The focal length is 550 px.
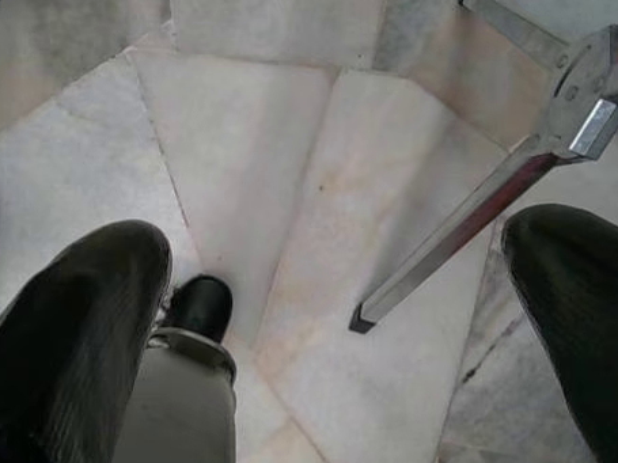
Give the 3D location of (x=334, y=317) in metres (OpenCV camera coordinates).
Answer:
(0.031, 0.104, 0.666)

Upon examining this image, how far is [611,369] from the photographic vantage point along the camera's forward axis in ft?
0.25

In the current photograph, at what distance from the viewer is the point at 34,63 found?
603mm

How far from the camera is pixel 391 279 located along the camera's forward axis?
592 mm

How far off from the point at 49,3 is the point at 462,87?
48.8 cm

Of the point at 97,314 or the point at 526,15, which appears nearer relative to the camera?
the point at 97,314

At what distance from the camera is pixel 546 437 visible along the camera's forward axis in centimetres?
71.1

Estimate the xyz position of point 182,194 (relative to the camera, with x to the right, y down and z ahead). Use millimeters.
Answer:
(-148, -43, 635)

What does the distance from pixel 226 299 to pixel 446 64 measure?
380 millimetres

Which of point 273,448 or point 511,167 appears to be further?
point 273,448

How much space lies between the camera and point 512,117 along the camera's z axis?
2.233ft

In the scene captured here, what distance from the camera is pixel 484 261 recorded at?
68.7 centimetres

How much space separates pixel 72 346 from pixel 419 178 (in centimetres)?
63.2

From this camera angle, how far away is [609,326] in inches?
2.97

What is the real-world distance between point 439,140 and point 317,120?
150 millimetres

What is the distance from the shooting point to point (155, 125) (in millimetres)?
626

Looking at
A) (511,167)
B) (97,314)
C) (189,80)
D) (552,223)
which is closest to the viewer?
(97,314)

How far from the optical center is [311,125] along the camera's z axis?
0.65 metres

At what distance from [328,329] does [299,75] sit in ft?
1.00

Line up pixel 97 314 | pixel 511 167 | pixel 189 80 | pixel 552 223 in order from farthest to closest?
pixel 189 80, pixel 511 167, pixel 552 223, pixel 97 314

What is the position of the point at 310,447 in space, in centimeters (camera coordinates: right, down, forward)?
(0.2, 26.7, 67.0)

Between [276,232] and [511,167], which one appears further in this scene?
[276,232]

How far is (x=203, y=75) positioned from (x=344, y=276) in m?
0.29
